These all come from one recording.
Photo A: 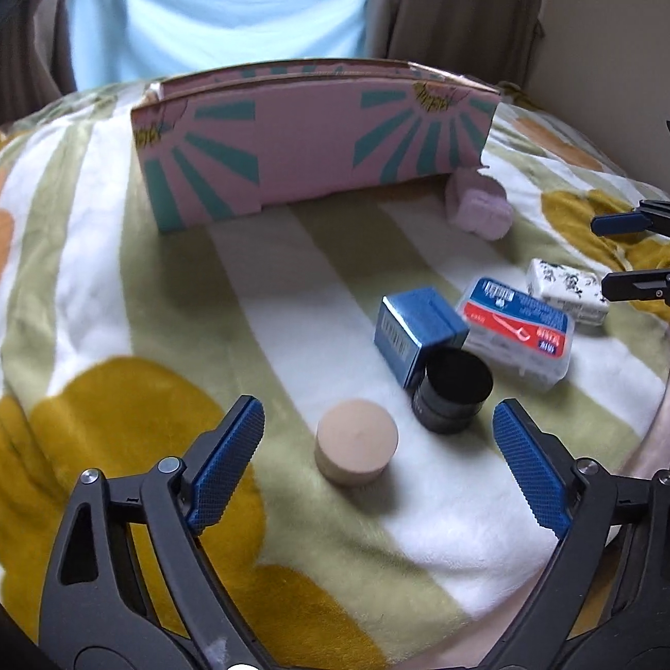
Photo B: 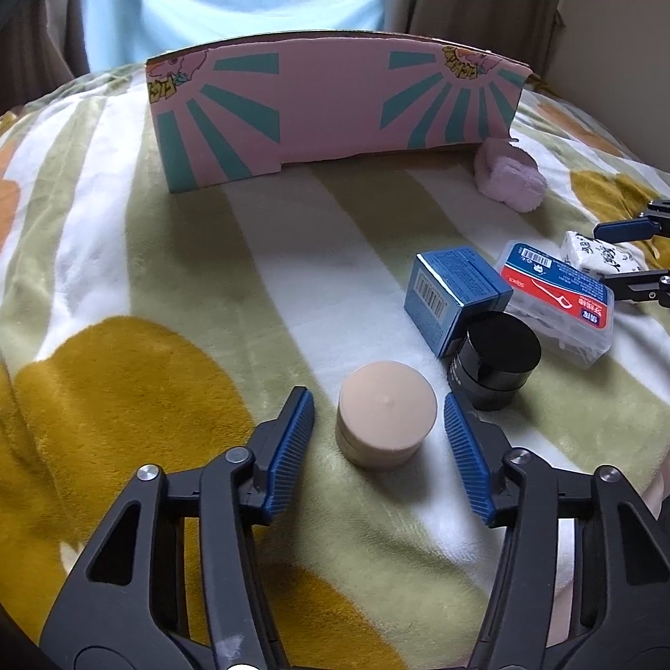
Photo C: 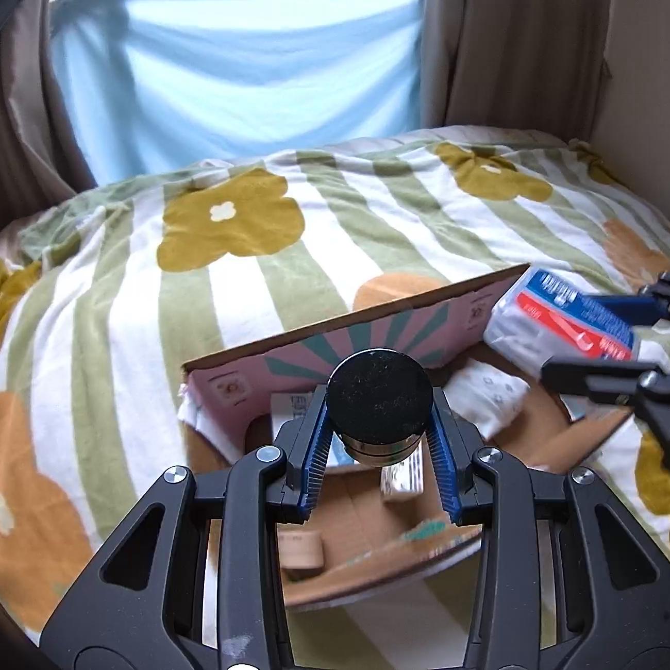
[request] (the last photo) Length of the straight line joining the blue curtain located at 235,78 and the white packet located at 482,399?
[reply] 37.1 inches
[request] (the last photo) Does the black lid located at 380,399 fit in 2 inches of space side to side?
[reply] Yes
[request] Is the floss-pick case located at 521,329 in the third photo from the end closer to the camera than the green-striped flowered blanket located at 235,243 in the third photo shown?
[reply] Yes
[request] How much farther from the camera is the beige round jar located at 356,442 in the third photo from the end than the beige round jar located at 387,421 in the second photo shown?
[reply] 0.8 inches
